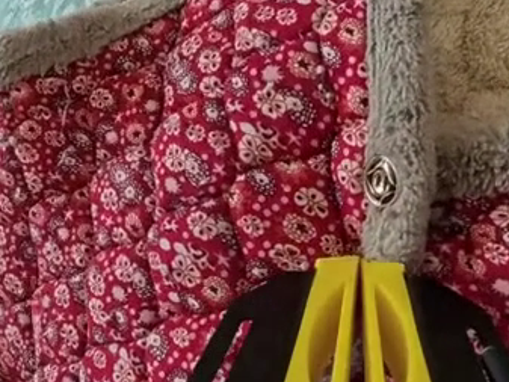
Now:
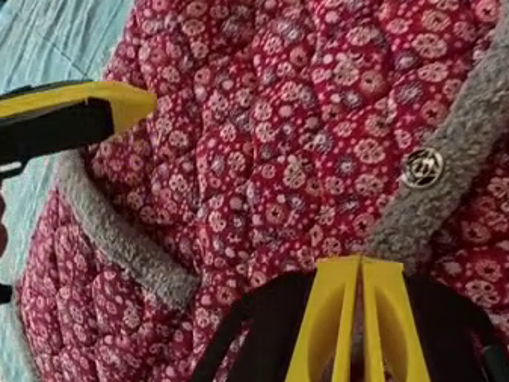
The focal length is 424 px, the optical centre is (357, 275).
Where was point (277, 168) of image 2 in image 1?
[108, 358]
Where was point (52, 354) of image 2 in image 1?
out of view
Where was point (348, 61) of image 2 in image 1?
[186, 258]
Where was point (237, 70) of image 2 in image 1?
[74, 217]
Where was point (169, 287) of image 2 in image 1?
out of view
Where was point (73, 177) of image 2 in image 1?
out of view
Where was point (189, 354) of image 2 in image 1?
out of view
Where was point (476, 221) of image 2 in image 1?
out of view
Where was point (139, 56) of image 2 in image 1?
out of view
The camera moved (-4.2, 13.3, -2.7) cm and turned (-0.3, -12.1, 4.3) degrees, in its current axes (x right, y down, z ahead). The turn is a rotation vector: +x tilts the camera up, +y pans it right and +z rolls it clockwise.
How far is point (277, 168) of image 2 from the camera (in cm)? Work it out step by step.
In image 1: (108, 358)
Lens distortion: too large to triangulate
Estimated depth ≈ 28.5 cm
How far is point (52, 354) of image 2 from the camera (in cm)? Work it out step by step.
In image 1: out of view, so can't triangulate
Estimated depth ≈ 35.3 cm
